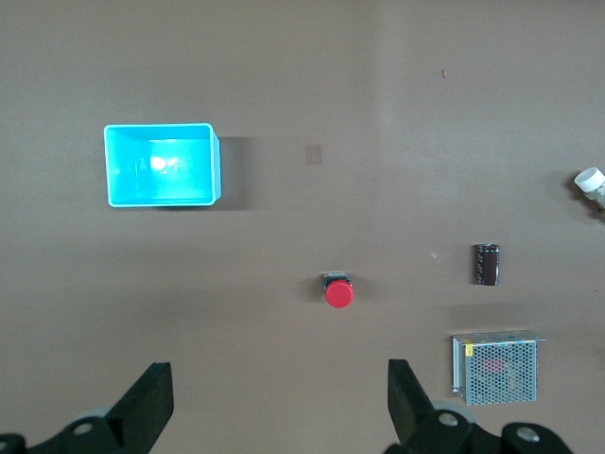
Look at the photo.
Quick one: depth of the cyan box at [162, 165]? (in cm) Number only.
Answer: 55.6
Tell me: the point at [351, 366] or the red button at [339, 290], which is nearer the camera?
Answer: red button at [339, 290]
Please tell me the depth of the point at [290, 78] as seen from the camera. (in cm) Number only.
Answer: 54.5
Next, the distance between the point at [100, 43] and the cyan box at [162, 165]. (in cm) Number only.
Answer: 19.9
What's the z-distance of the point at [49, 434] from the camera? (in cm) Number only.
Answer: 59.6
